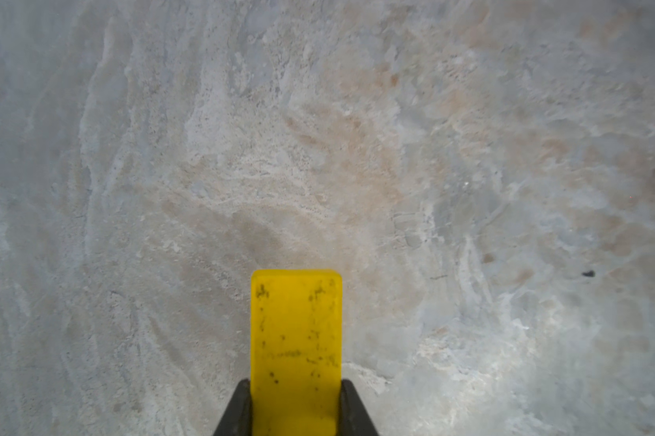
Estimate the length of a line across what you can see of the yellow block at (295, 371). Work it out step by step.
True size: about 2.9 cm
Edge pixels: (250, 371), (340, 371)
Size in the image = 340 - 250 = 90 px
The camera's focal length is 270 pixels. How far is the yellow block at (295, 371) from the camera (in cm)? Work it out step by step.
Depth = focal length * true size / size in the image = 270 * 2.9 / 90 = 8.7 cm
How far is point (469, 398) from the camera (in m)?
0.131
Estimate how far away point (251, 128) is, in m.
0.145
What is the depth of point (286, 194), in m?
0.143
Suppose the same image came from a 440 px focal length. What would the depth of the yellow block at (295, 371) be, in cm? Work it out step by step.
Depth = focal length * true size / size in the image = 440 * 2.9 / 90 = 14.2 cm
